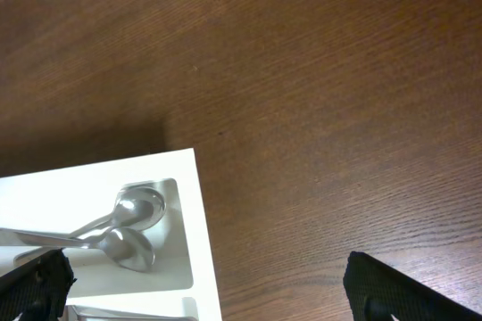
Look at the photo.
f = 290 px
Side offset from my fingertips to the spoon at <122, 242> (inches)?
Answer:
left by 3.1in
How far does the spoon at <122, 242> lie from the point of view of this shot (inches)?
Answer:
10.9in
Operator question: is the utensil at <138, 212> to the gripper's left in this view?
Answer:
yes
How deep is the utensil at <138, 212> relative to the fingertips, in the gripper's pointing direction (inches)?
Answer:
6.1in
